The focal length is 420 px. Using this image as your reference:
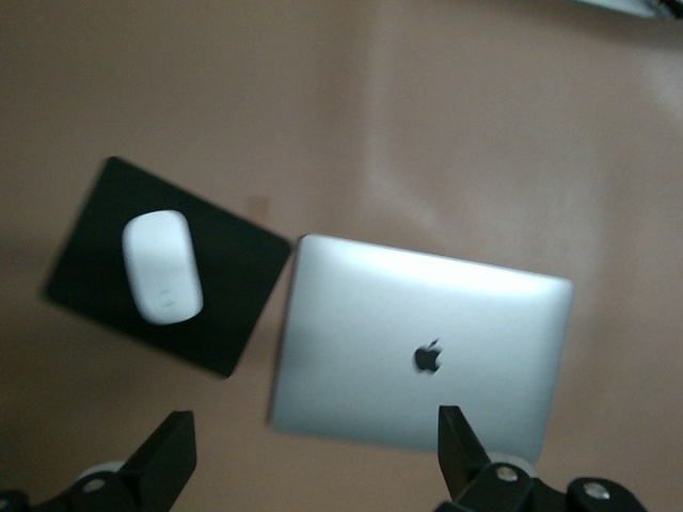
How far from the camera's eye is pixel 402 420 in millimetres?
446

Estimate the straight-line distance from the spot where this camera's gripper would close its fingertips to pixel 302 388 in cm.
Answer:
28.2

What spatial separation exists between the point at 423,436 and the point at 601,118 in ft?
1.319

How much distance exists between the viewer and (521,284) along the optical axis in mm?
451

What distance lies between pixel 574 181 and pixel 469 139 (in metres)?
0.130

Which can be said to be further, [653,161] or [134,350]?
[653,161]

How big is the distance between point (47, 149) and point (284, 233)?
245 mm

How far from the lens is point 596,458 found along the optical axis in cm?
47.5

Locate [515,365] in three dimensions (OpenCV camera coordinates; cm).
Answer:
(18.9, 11.6, 45.4)

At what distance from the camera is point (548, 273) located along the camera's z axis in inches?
18.03

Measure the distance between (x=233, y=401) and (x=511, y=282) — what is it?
12.79 inches

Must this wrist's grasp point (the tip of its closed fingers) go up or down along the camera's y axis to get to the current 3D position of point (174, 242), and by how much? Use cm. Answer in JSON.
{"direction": "up", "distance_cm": 8.0}

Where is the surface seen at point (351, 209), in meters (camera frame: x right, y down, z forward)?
(0.007, -0.053, 0.434)

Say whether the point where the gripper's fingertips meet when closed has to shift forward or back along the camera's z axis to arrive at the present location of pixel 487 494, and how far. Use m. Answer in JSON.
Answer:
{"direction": "back", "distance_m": 0.068}

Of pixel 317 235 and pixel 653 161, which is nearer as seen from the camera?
pixel 317 235

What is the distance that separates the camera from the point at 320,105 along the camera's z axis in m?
0.425

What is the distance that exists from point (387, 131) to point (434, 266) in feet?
0.492

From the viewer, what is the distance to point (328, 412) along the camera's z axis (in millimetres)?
439

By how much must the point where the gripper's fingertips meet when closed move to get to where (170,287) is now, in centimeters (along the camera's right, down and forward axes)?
(-16.1, -3.6, 24.0)

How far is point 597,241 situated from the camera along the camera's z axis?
1.513 feet

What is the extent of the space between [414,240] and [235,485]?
0.325 meters

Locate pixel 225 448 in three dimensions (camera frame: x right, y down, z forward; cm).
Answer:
(-12.6, 19.9, 43.6)

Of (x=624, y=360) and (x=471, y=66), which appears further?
(x=624, y=360)

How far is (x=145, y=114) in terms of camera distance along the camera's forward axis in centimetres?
41.0

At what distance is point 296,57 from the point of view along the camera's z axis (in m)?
0.420
